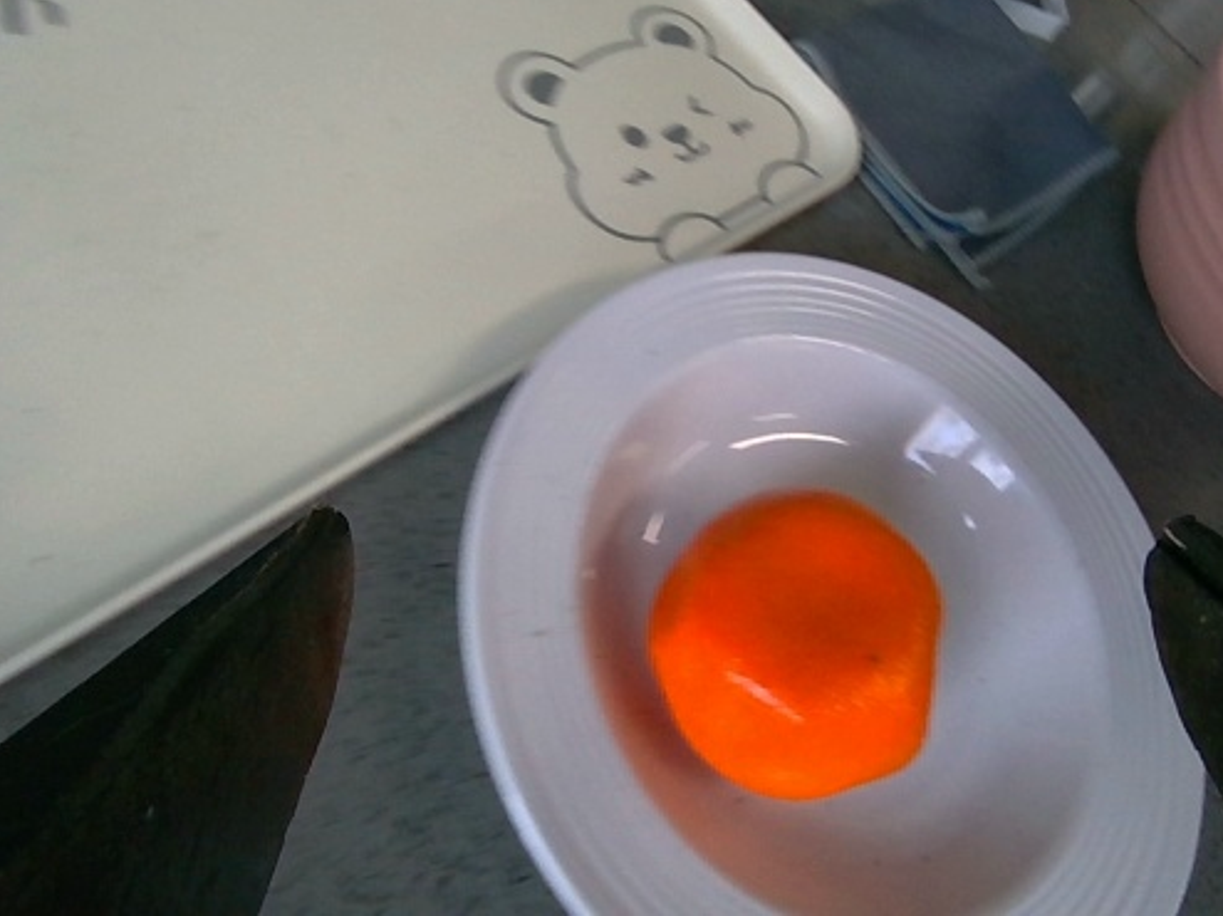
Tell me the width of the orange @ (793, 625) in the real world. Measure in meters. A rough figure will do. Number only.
0.07
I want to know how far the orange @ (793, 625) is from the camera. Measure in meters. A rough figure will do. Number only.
0.23
